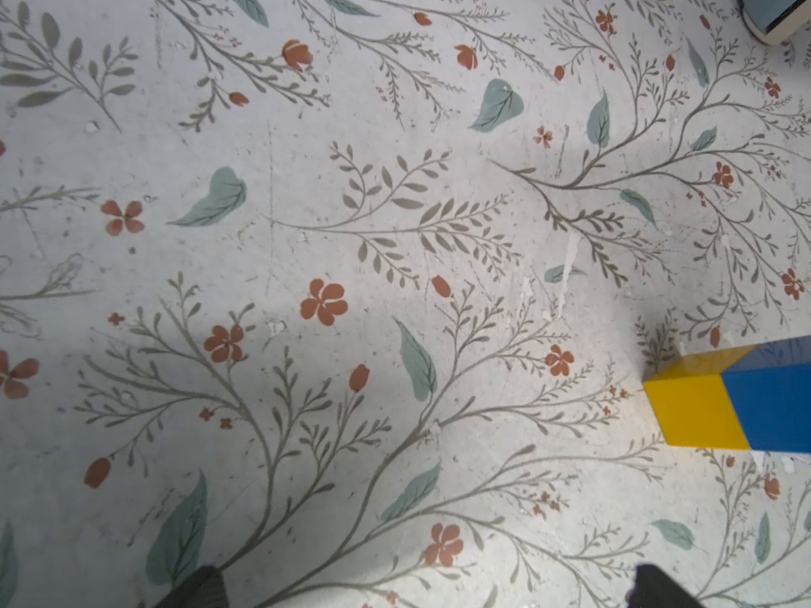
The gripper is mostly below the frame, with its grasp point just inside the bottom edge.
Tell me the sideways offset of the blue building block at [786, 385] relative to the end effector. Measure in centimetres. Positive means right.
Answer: +12.8
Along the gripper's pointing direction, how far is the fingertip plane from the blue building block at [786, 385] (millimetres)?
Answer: 65
